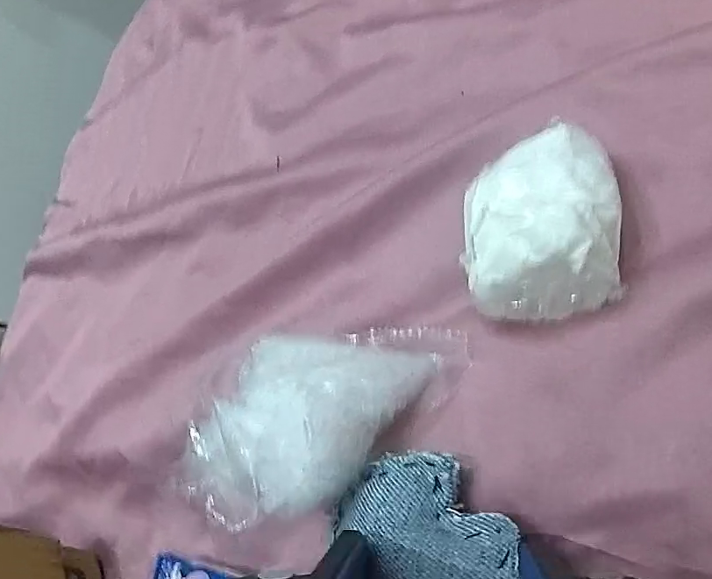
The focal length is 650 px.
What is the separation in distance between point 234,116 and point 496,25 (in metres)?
0.158

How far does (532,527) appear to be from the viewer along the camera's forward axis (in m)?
0.146

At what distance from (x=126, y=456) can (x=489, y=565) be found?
216 millimetres

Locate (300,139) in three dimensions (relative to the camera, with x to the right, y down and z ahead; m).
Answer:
(-0.026, -0.067, 0.287)

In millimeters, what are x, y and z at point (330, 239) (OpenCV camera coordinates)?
(-10, -18, 239)

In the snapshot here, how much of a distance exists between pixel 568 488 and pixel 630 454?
0.017 metres

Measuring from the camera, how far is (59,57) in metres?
1.348

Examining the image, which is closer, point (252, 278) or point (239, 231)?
point (252, 278)

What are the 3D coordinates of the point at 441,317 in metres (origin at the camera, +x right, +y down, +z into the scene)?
(0.025, 0.008, 0.191)

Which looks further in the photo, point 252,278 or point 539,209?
point 252,278

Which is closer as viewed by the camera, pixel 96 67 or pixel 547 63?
pixel 547 63

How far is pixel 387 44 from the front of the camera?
0.273 meters

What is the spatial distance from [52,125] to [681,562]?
5.019 feet

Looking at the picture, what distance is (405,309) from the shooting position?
0.202 meters

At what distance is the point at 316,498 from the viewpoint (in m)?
0.169

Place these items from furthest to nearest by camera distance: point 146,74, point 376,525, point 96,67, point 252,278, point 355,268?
point 96,67
point 146,74
point 252,278
point 355,268
point 376,525

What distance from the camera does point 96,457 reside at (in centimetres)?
31.0

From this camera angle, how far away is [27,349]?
18.01 inches

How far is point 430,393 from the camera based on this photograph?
0.183 meters

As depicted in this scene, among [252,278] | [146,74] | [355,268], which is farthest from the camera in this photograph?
[146,74]

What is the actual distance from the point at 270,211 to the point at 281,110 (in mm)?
61

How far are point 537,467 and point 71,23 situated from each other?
5.122 ft

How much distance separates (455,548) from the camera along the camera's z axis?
126mm
